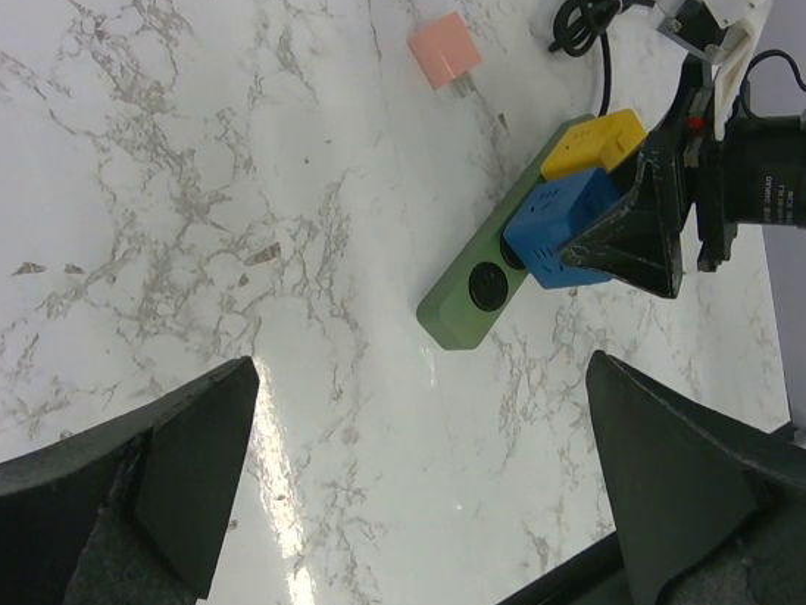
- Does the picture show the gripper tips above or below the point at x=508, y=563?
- The gripper tips appear above the point at x=508, y=563 in the picture.
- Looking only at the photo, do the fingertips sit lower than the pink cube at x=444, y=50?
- Yep.
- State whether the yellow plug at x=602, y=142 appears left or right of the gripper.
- It's right for the yellow plug at x=602, y=142.
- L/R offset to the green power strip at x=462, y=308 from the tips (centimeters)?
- 2.8 centimeters to the right, approximately.
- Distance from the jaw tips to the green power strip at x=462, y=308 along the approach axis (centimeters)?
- 17.9 centimeters more.
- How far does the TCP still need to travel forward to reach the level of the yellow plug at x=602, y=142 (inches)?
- 10.9 inches in the pointing direction.
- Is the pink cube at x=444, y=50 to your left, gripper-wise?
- nope
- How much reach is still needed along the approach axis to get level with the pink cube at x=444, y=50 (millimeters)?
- 332 millimeters or so.
